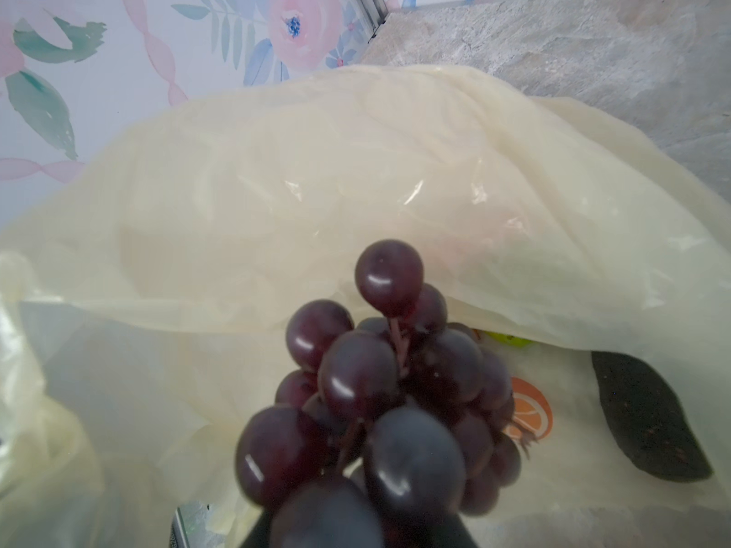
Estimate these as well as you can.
Q1. Which would the camera see as farther away: the dark avocado @ (646, 417) or the point at (254, 529)?
A1. dark avocado @ (646, 417)

Q2. Quick one: depth of the point at (96, 62), in cm? Number only.
A2. 37.2

Q3. For this photo, is the point at (425, 499) or the point at (53, 88) closer to the camera?
A3. point at (425, 499)

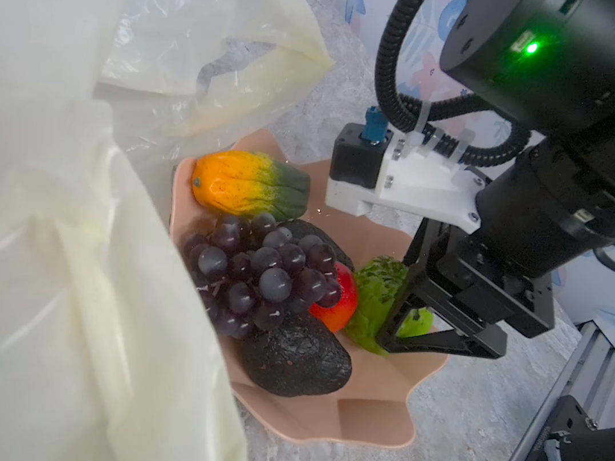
Q4. Which would the camera see as farther away: the point at (543, 9) or the point at (516, 258)?
A4. point at (516, 258)

Q5. Quick one: depth of the pink dish @ (350, 425), in cm? Number only.
A5. 26.8

Q6. For this photo, is the point at (337, 417) or the point at (530, 458) closer to the camera?
A6. point at (337, 417)

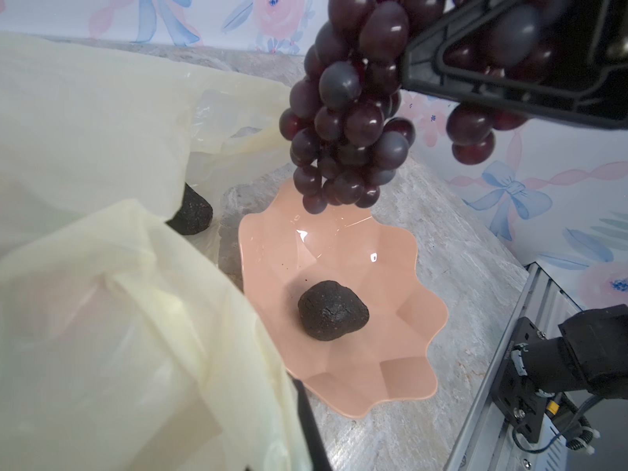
Q7. Which would the camera see as farther away: the point at (390, 106) or the point at (545, 307)?
A7. point at (545, 307)

Q8. Quick one: depth of the point at (460, 79), in cm? Number only.
A8. 10.8

Q9. For this photo, is the point at (506, 221) or the point at (373, 117) closer to the camera?
A9. point at (373, 117)

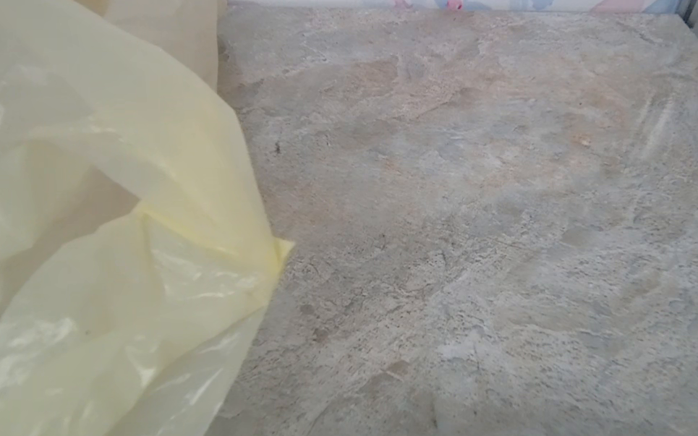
Q10. Which would the camera see as farther away: the point at (428, 76) or the point at (607, 435)?
A10. point at (428, 76)

Q11. Quick one: depth of the point at (482, 69), in cm? Number only.
A11. 32.8

Q12. For this photo, is the point at (465, 303) or the point at (346, 152) closer to the camera?
A12. point at (465, 303)

